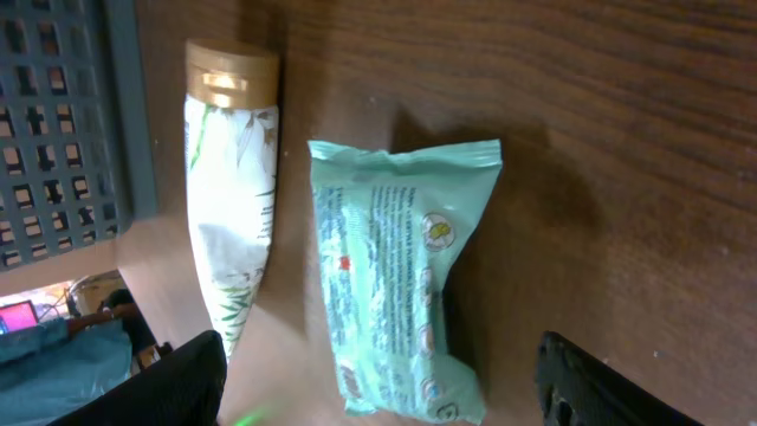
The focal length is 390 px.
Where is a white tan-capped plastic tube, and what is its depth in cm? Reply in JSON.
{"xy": [232, 69], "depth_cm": 19.3}
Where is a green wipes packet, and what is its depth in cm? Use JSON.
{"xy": [400, 201], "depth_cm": 13.0}
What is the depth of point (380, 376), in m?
0.145
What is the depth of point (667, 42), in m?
0.095
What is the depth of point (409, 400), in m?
0.139
